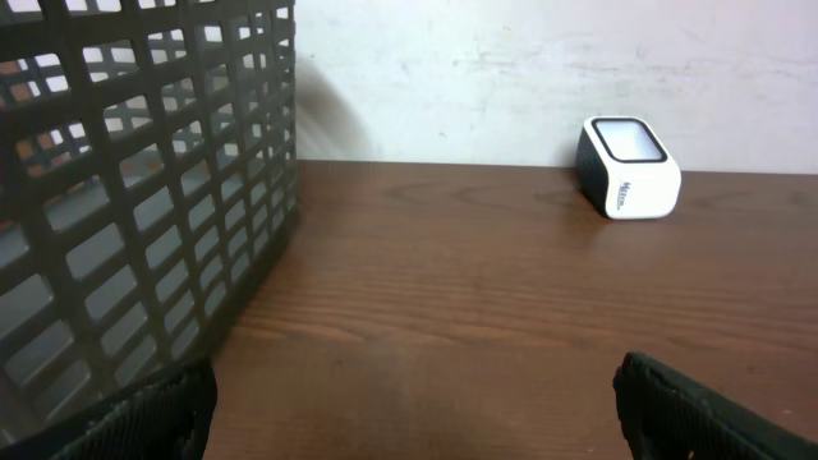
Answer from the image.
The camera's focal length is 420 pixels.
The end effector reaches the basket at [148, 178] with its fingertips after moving twelve centimetres left, one centimetre up and twelve centimetres forward.
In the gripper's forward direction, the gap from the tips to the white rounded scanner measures thirty-seven centimetres.
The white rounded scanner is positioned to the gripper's right.
